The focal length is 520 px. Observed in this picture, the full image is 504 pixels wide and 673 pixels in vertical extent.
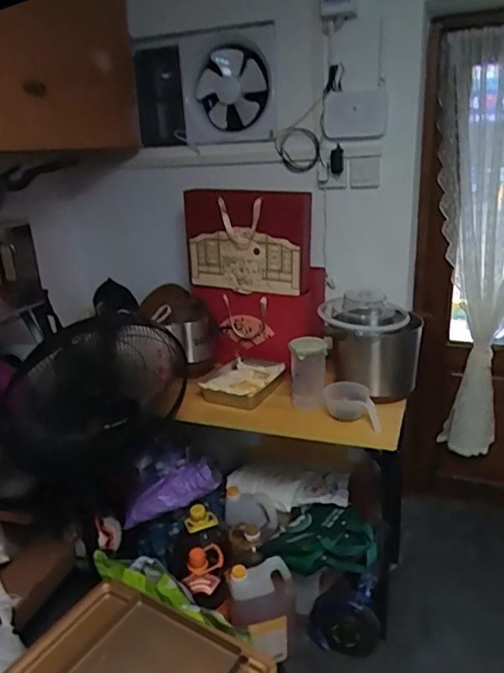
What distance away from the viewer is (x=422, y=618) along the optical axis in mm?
1727

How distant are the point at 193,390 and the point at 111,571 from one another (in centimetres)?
55.3

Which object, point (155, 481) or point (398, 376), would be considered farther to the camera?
point (155, 481)

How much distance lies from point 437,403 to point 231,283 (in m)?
1.02

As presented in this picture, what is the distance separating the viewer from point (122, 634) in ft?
3.69

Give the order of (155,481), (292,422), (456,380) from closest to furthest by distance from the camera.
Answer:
(292,422) → (155,481) → (456,380)

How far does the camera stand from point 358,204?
5.364 ft

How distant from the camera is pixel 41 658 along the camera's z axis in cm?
110.1

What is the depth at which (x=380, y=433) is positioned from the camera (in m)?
1.34

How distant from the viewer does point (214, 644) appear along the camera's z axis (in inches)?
42.54

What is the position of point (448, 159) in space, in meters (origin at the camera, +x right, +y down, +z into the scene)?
(0.653, -0.589, 1.740)

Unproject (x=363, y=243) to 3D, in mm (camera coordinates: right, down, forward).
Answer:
(364, -304, 1711)

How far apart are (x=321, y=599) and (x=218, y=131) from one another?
149.0cm

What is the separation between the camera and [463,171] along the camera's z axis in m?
1.75

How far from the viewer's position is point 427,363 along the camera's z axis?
2027mm

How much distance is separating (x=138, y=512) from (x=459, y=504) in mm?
1347

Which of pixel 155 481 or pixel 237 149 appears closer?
pixel 237 149

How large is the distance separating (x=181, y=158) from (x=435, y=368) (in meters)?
1.22

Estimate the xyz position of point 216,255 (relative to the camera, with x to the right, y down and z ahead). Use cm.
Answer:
(-11.2, -25.0, 162.7)

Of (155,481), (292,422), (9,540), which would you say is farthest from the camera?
(155,481)

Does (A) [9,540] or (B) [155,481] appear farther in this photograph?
(B) [155,481]

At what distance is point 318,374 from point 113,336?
57.7cm

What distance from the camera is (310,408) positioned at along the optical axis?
1.46 metres
